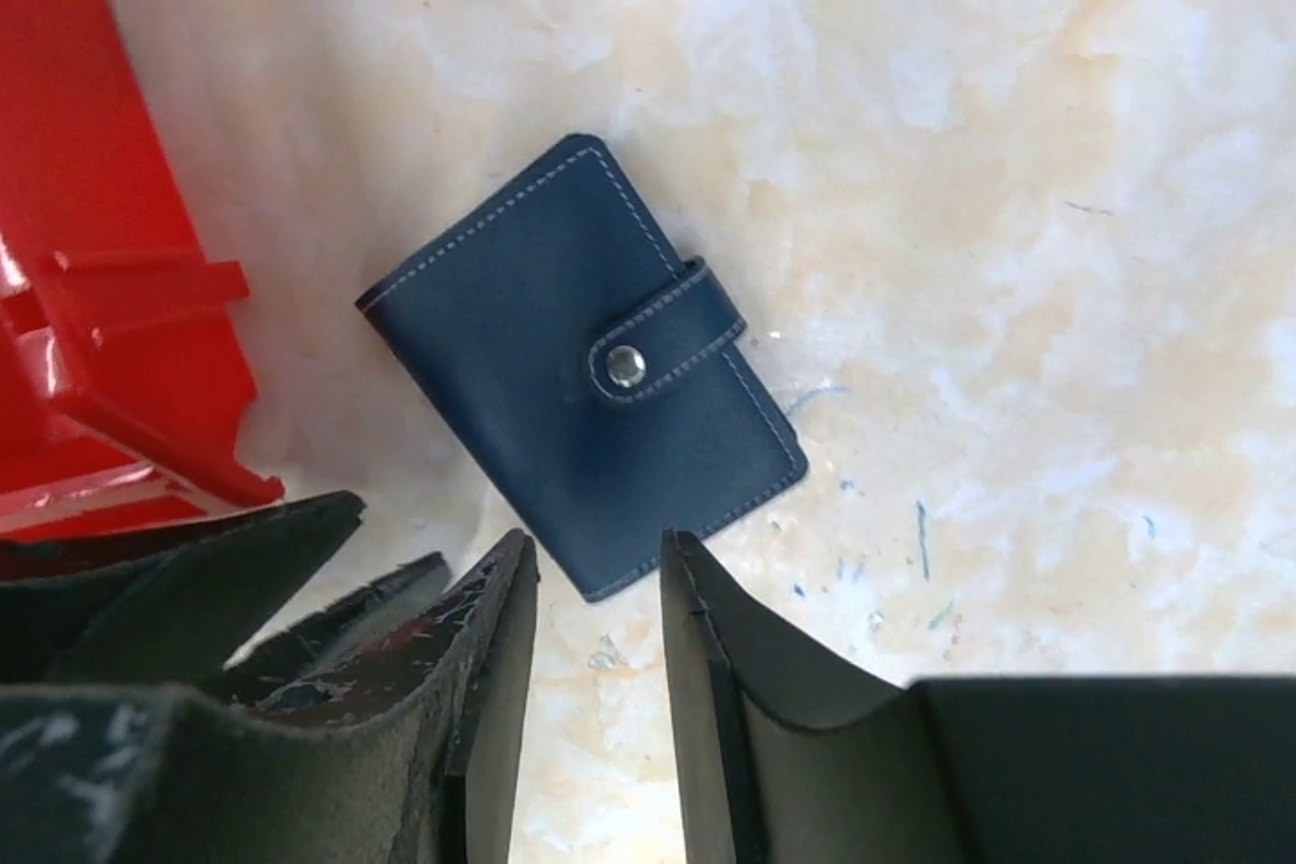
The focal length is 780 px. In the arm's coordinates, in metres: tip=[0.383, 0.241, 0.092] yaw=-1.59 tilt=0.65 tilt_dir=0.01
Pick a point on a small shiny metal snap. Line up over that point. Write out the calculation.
Small shiny metal snap: at (623, 360)
Where the gripper would land: (609, 467)
Error right in the picture: about 0.003 m
Error up in the picture: about 0.029 m
Picture right, in the arm's axes = (cos(yaw), sin(yaw)) = (cos(-1.59), sin(-1.59)) = (-0.019, -1.000)
Picture up, in the arm's axes = (-sin(yaw), cos(yaw)) = (1.000, -0.019)
Move = error right * picture right + error up * picture up = 0.003 * (-0.019, -1.000) + 0.029 * (1.000, -0.019) = (0.029, -0.004) m
New position = tip + move = (0.383, 0.241) + (0.029, -0.004) = (0.412, 0.237) m
Length of the move = sqrt(0.029^2 + (-0.004)^2) = 0.029 m
Lined up before moving (within 0.02 m)? 0.029 >= 0.02, so no
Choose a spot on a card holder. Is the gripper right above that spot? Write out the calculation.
Card holder: at (560, 332)
Where the gripper would land: (609, 467)
Error right in the picture: about -0.013 m
Error up in the picture: about 0.036 m
Picture right, in the arm's axes = (cos(yaw), sin(yaw)) = (cos(-1.59), sin(-1.59)) = (-0.019, -1.000)
Picture up, in the arm's axes = (-sin(yaw), cos(yaw)) = (1.000, -0.019)
Move = error right * picture right + error up * picture up = -0.013 * (-0.019, -1.000) + 0.036 * (1.000, -0.019) = (0.036, 0.012) m
New position = tip + move = (0.383, 0.241) + (0.036, 0.012) = (0.419, 0.253) m
Length of the move = sqrt(0.036^2 + 0.012^2) = 0.038 m
Lined up (within 0.02 m)? 0.038 >= 0.02, so no
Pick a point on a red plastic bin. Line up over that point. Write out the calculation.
Red plastic bin: at (56, 387)
Where the gripper would land: (609, 467)
Error right in the picture: about -0.097 m
Error up in the picture: about 0.031 m
Picture right, in the arm's axes = (cos(yaw), sin(yaw)) = (cos(-1.59), sin(-1.59)) = (-0.019, -1.000)
Picture up, in the arm's axes = (-sin(yaw), cos(yaw)) = (1.000, -0.019)
Move = error right * picture right + error up * picture up = -0.097 * (-0.019, -1.000) + 0.031 * (1.000, -0.019) = (0.033, 0.096) m
New position = tip + move = (0.383, 0.241) + (0.033, 0.096) = (0.416, 0.337) m
Length of the move = sqrt(0.033^2 + 0.096^2) = 0.102 m
Lined up before moving (within 0.02 m)? 0.102 >= 0.02, so no
